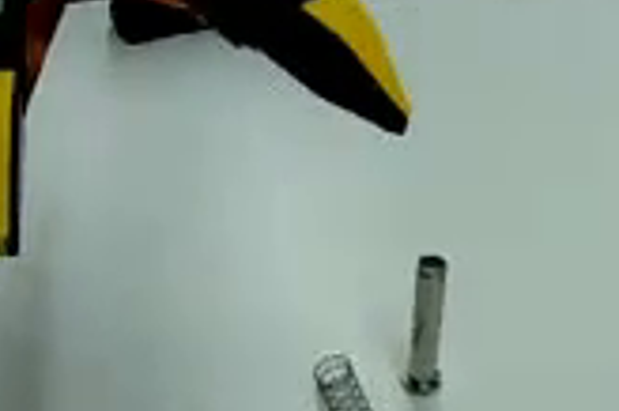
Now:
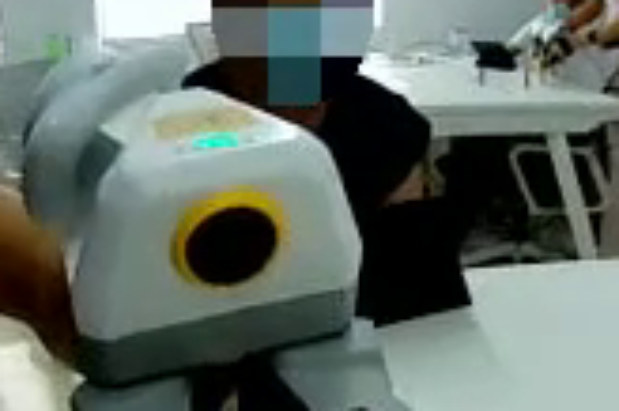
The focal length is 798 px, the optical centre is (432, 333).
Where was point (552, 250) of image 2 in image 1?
hidden
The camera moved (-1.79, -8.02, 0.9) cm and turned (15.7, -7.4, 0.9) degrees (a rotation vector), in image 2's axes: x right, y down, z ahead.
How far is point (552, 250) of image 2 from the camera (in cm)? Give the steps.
In image 1: hidden, so can't triangulate
Depth by eye ≈ 268.2 cm
